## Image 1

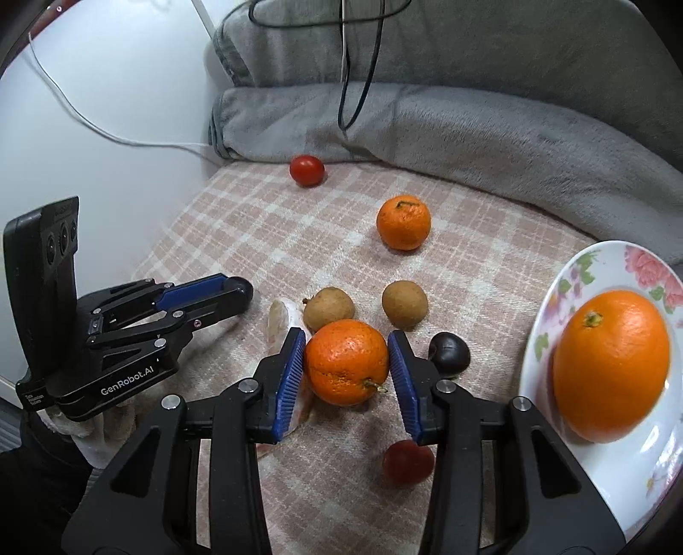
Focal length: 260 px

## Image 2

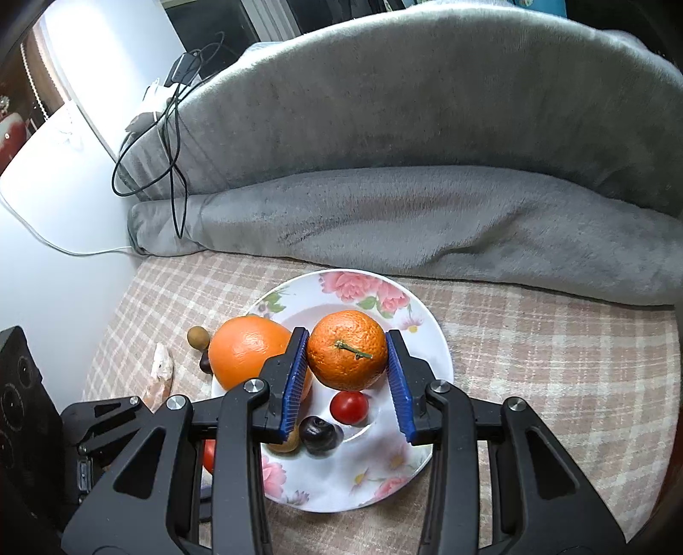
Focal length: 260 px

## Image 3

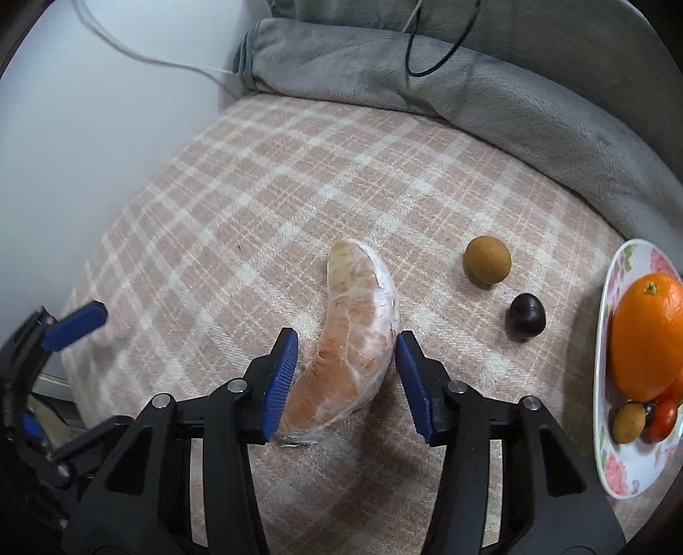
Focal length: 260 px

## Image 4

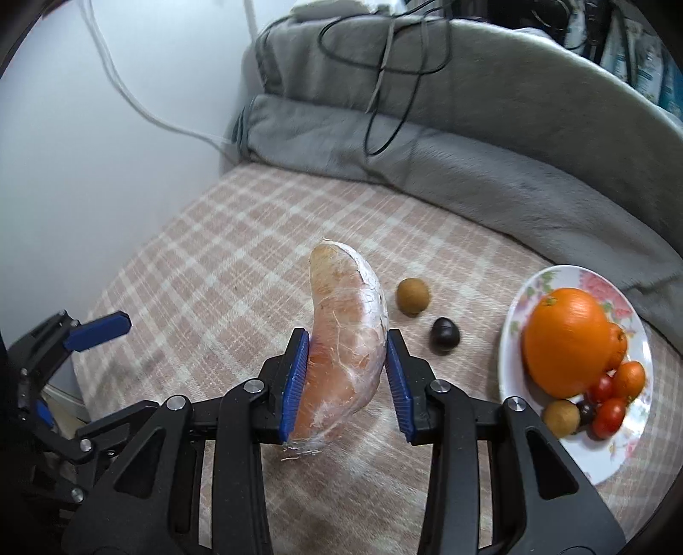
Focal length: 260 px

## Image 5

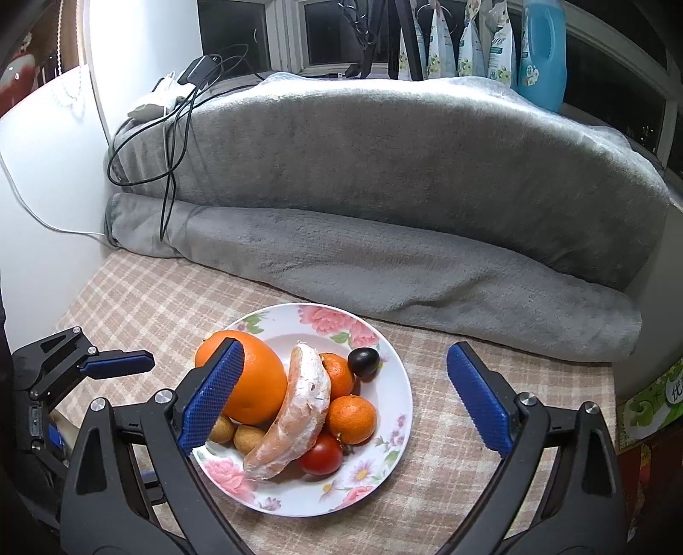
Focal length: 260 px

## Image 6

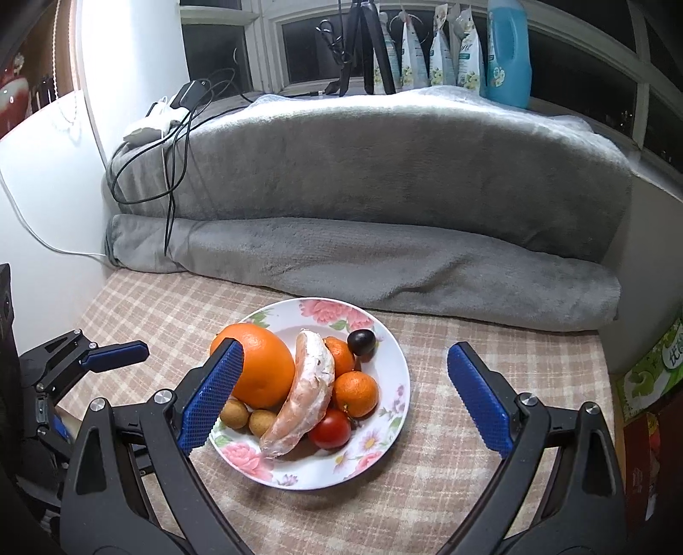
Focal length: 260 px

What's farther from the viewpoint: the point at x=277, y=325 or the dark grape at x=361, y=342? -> I'd go with the point at x=277, y=325.
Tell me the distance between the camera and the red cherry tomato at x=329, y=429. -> 0.162 m or so.
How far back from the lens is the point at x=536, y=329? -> Approximately 0.232 m.
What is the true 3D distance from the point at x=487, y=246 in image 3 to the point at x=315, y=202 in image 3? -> That's roughly 0.111 m.
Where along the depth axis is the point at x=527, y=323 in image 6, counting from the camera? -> 0.224 m from the camera.
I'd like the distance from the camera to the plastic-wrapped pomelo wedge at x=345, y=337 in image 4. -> The camera is 0.106 m from the plastic-wrapped pomelo wedge at x=345, y=337 in image 4.
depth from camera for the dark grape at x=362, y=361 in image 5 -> I'd estimate 0.184 m.
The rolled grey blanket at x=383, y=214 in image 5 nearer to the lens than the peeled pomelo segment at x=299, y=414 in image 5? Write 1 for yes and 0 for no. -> 0
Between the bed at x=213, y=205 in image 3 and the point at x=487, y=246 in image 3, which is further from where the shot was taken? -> Farther: the bed at x=213, y=205 in image 3
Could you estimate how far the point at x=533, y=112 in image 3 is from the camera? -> 0.134 m, roughly.
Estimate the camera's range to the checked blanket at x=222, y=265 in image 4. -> Approximately 0.243 m.
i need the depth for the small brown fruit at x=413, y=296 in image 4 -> I'd say 0.184 m.
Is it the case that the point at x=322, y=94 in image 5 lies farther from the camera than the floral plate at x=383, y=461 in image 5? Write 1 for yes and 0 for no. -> 1
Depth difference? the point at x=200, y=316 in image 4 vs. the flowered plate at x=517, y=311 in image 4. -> The point at x=200, y=316 in image 4 is farther by 0.057 m.
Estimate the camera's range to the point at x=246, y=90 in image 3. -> Depth: 0.293 m.
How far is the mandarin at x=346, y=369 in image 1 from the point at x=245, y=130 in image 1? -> That's roughly 0.315 m.
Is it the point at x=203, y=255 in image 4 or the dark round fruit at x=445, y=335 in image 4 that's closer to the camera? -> That's the dark round fruit at x=445, y=335 in image 4.
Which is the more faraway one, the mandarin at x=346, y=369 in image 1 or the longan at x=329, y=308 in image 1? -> Probably the longan.
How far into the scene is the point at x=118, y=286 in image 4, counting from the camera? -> About 0.243 m from the camera.
